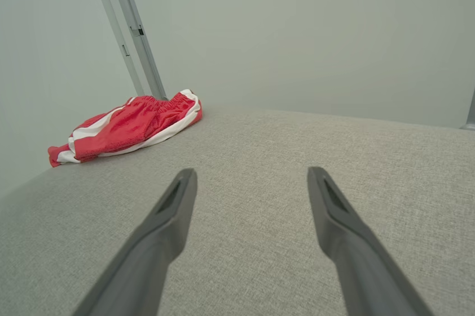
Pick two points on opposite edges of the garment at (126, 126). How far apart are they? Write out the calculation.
Physical span ≈ 27.0 cm
Endpoints: (48, 151), (200, 103)
Apparent span = √((200 - 48)² + (151 - 103)²) = 159 px
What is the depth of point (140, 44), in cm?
95.6
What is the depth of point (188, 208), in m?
0.094
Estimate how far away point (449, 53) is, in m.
0.534
